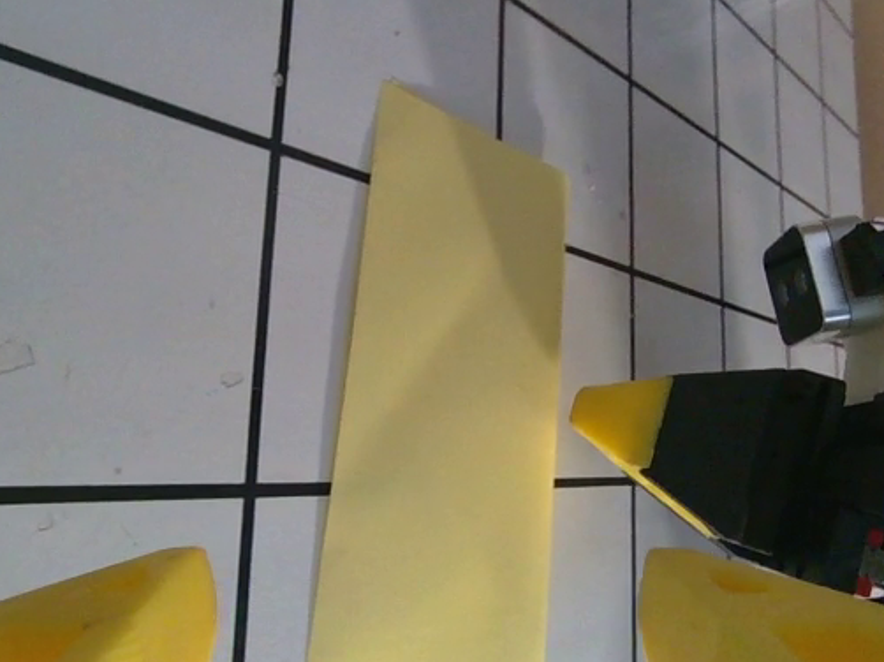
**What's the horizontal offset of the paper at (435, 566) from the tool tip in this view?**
right 5 mm

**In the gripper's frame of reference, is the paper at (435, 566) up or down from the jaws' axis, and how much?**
down 105 mm

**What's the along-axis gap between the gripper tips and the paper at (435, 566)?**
about 107 mm

